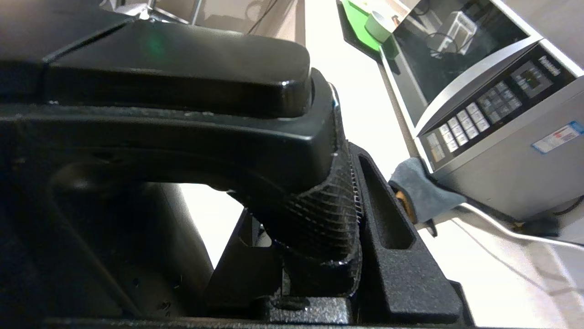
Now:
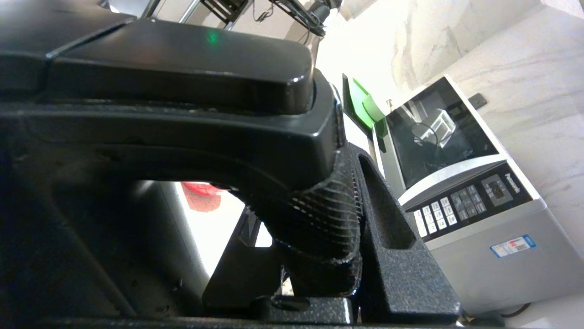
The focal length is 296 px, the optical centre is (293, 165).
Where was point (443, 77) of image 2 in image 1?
out of view
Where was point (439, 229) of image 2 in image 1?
[469, 139]
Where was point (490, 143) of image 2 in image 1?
[518, 28]
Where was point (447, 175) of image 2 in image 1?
[470, 78]
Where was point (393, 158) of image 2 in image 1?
[409, 77]
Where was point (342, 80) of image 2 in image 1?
[337, 7]
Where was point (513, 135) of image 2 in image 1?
[546, 14]
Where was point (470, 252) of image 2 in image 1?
[509, 155]
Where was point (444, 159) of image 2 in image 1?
[465, 62]
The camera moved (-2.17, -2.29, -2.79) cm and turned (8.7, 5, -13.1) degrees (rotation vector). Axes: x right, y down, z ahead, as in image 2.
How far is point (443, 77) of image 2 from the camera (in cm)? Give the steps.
Same point in image 1: out of view, so can't triangulate
Depth by eye: about 83.5 cm
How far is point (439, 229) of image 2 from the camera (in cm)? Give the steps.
Same point in image 1: (469, 139)
Lens distortion: small
Corrected for the turn = (469, 139) rotated by (-8.7, -5, 13.1) degrees = (433, 220)
Shift in y = 220 - 229 = -9 px, too small to triangulate
Depth by eye: about 57.0 cm
